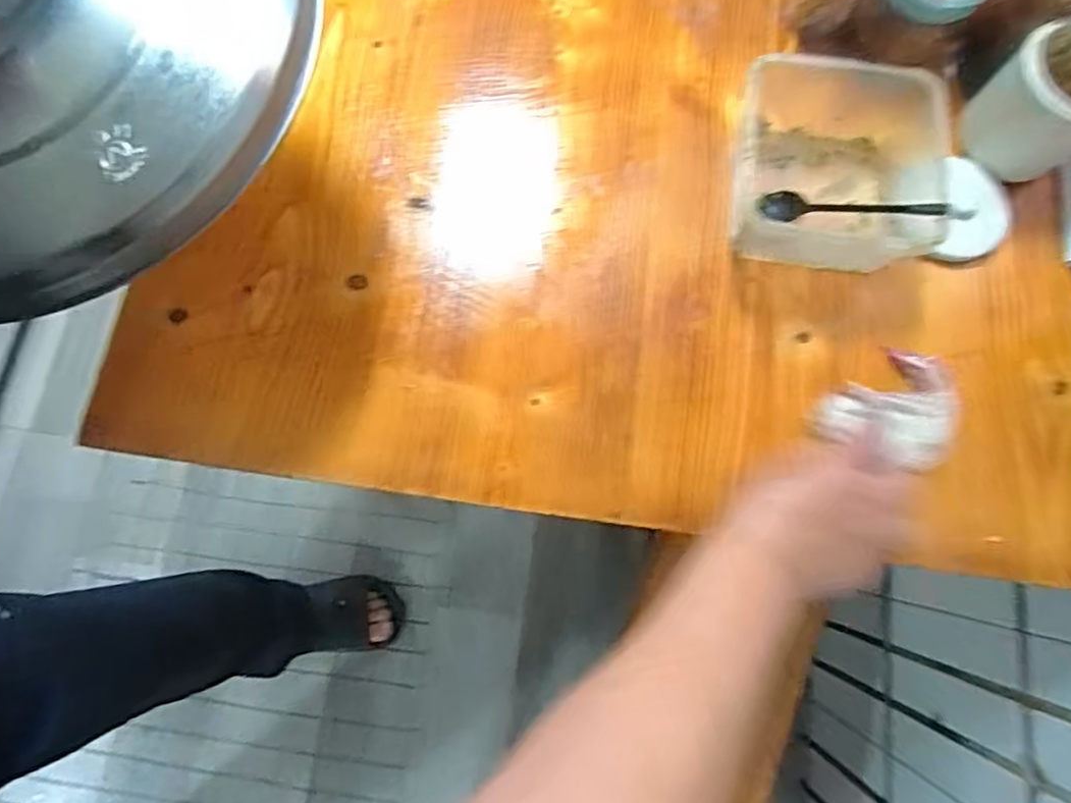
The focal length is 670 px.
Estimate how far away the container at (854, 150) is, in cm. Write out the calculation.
Opposite edges: (732, 156), (951, 154)
Real size ~ 16.6 cm
Size in the image = sqrt((951 - 732)**2 + (156 - 154)**2) = 219 px
Distance = focal length * real size / size in the image = 670 * 16.6 / 219 = 50.8 cm
